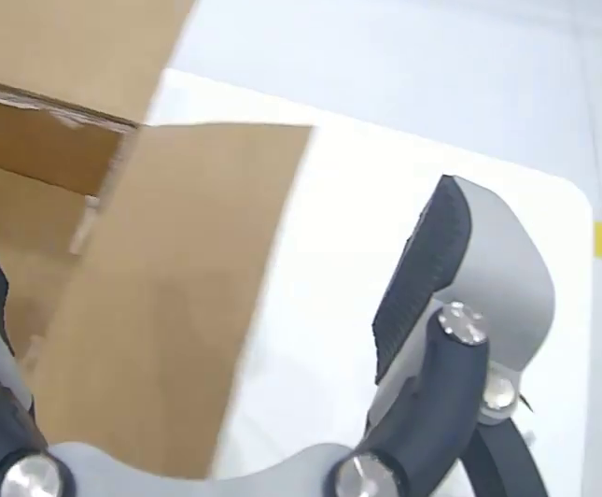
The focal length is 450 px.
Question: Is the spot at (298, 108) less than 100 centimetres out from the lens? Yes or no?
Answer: yes

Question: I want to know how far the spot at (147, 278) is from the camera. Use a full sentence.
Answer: From where the picture was taken, the spot at (147, 278) is about 22.6 centimetres away.

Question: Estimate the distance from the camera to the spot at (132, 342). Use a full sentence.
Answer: The spot at (132, 342) appears at a camera distance of 21.4 centimetres.

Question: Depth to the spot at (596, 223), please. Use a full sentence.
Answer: The estimated depth of the spot at (596, 223) from the camera is 121.8 centimetres.

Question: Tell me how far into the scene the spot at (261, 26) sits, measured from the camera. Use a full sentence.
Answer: Relative to the camera, the spot at (261, 26) sits at a depth of 127.3 centimetres.

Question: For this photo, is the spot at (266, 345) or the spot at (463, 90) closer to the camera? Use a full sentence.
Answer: Looking at the spot at (266, 345) and the spot at (463, 90), what sits nearer the lens is the spot at (266, 345).

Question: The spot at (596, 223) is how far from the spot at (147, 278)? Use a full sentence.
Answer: The vector from the spot at (147, 278) to the spot at (596, 223) has a length of 127.3 centimetres.

